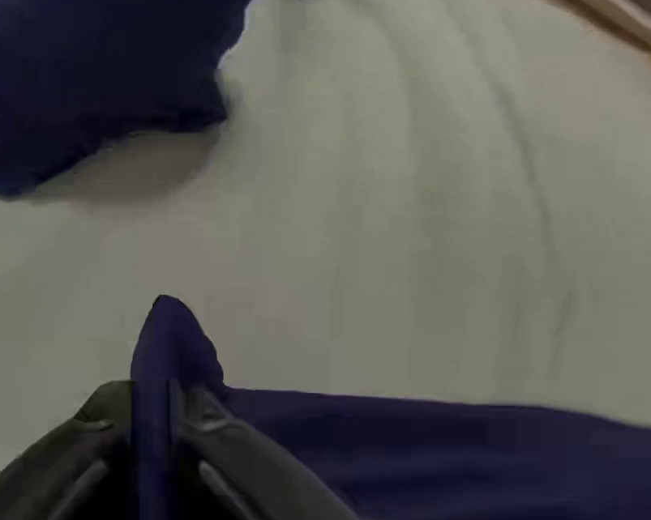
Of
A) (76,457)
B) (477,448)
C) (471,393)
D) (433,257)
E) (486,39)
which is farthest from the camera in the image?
(486,39)

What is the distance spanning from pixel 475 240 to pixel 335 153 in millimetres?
68

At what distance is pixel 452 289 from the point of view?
17.0cm

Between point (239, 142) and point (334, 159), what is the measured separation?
3.9cm

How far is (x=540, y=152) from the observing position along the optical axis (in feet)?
0.790

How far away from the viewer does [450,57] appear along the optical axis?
0.269 meters

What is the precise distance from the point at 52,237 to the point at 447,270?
14.0cm

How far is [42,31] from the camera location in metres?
0.113

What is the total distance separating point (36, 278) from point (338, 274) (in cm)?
9.8

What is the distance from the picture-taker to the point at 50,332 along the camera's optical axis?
11.5 cm

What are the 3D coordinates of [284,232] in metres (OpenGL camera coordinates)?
(-0.014, 0.010, -0.160)

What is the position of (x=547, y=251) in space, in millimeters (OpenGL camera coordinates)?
(101, 0, -199)

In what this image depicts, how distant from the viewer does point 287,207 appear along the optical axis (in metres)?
0.166

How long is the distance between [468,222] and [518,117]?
0.104 meters

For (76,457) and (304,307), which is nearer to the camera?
(76,457)

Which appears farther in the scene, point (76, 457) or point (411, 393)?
point (411, 393)

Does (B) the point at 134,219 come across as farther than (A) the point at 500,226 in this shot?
No

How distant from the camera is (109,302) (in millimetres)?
126

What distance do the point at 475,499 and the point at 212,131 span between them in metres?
0.158

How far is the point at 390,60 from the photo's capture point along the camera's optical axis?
244 mm

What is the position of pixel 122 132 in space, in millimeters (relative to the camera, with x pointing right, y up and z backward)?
(-75, 48, -155)

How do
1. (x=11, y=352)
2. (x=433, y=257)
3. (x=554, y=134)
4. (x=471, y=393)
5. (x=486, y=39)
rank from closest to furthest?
(x=11, y=352) → (x=471, y=393) → (x=433, y=257) → (x=554, y=134) → (x=486, y=39)

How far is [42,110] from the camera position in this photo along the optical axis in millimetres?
126
